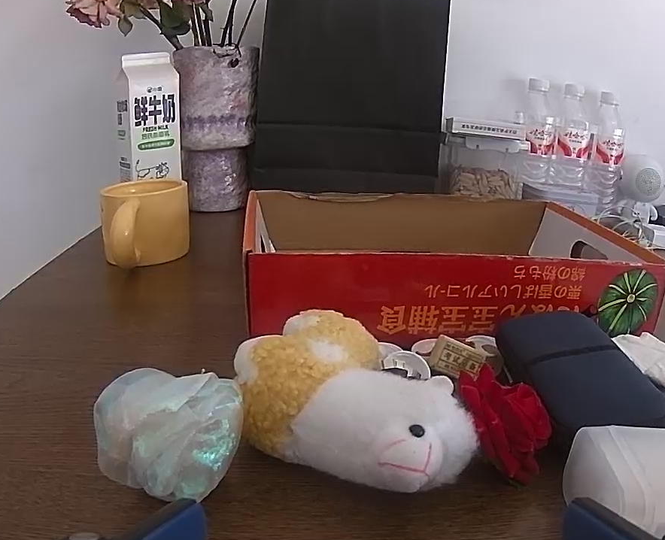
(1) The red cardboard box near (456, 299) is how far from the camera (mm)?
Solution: It's about 378 mm away.
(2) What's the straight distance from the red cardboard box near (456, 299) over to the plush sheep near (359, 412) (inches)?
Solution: Estimated: 7 in.
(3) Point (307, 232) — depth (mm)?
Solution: The depth is 583 mm.
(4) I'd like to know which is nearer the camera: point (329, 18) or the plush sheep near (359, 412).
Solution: The plush sheep near (359, 412), I think.
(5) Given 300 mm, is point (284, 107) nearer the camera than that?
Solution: no
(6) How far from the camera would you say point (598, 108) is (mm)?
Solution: Somewhere near 825 mm.
